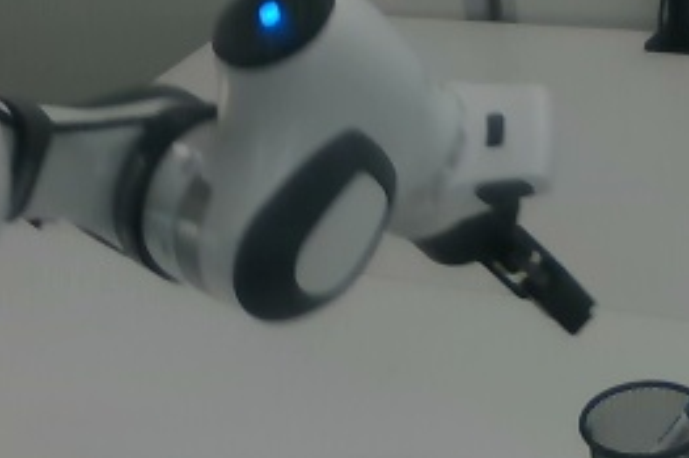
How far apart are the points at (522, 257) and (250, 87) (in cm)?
24.9
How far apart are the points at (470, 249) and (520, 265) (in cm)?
3.9
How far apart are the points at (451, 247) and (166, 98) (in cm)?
19.1
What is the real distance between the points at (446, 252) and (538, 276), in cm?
5.9
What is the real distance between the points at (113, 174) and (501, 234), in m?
0.240
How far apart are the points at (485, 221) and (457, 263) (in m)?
0.039
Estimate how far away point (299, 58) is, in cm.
78.7
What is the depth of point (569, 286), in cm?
98.7
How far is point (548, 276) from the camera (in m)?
0.972
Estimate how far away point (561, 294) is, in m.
0.990
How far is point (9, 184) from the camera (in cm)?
67.5
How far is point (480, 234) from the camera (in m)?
0.956
